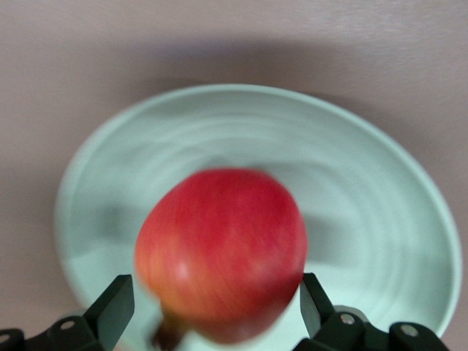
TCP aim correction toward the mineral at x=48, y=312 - Mineral not found.
